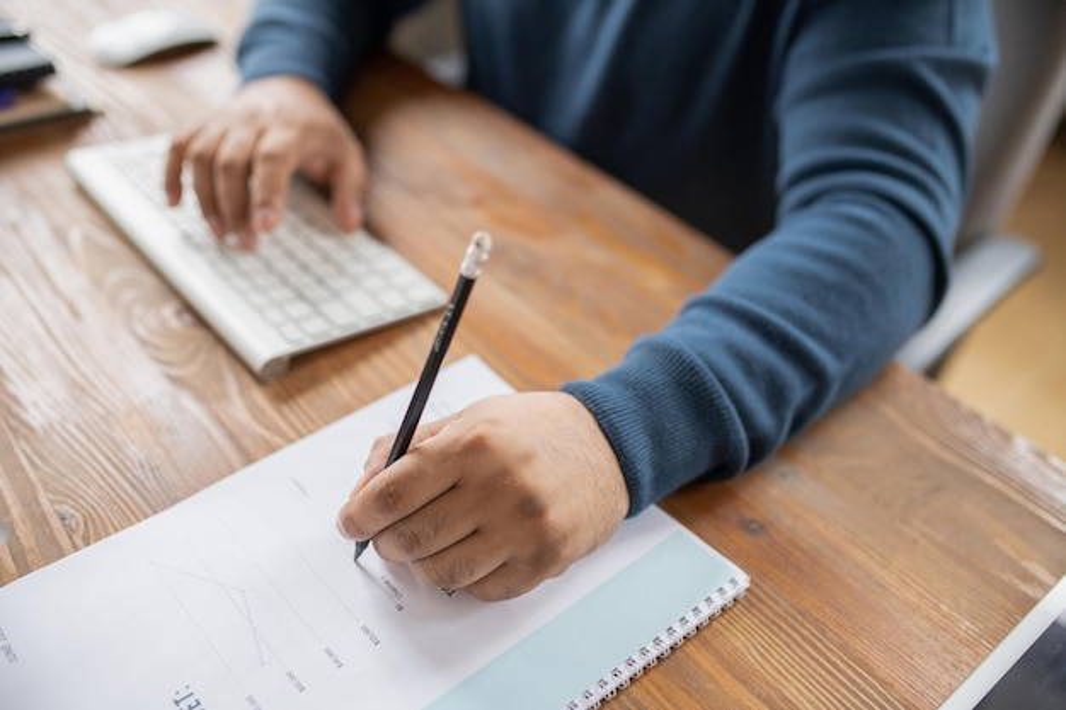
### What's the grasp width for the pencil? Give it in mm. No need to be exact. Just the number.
7

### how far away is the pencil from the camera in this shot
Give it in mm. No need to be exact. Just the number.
608

